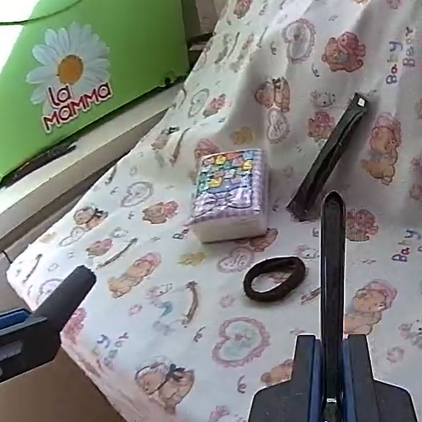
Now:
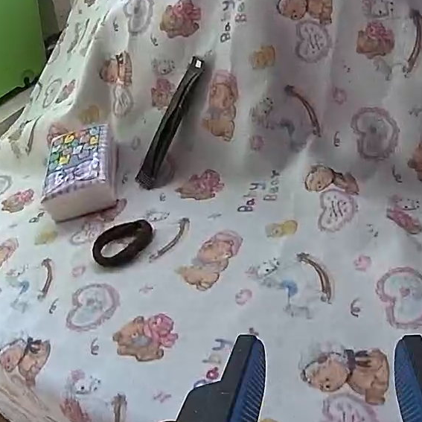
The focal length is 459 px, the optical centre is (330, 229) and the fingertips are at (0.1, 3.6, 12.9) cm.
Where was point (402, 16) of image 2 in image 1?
out of view
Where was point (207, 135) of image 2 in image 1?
[365, 176]
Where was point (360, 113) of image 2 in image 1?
out of view
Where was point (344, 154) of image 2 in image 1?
out of view
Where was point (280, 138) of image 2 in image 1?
out of view
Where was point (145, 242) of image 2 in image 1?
[298, 281]
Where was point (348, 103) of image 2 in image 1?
out of view
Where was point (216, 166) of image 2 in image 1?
[372, 207]
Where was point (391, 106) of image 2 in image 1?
out of view
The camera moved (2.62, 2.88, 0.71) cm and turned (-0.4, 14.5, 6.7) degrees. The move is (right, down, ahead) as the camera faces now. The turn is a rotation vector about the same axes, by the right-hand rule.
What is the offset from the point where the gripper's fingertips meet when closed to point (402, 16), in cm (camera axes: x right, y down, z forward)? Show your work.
Same point in image 1: out of view, so can't triangulate
Estimated depth ≈ 26.2 cm
Right of the camera ≈ 4.5 cm
Down from the camera ≈ -13.4 cm
Offset = (right, down, depth) - fingertips = (4.5, -13.4, 26.2) - (0.1, 3.6, 12.9) = (4.4, -17.0, 13.3) cm
Would closing now pinch that exact spot? no
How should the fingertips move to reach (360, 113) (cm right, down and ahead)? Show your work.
Same point in image 1: out of view, so can't triangulate
Estimated depth ≈ 29.8 cm
Right of the camera ≈ 2.0 cm
Down from the camera ≈ -7.7 cm
Offset = (right, down, depth) - fingertips = (2.0, -7.7, 29.8) - (0.1, 3.6, 12.9) = (1.9, -11.3, 16.9) cm
Would closing now pinch that exact spot? no
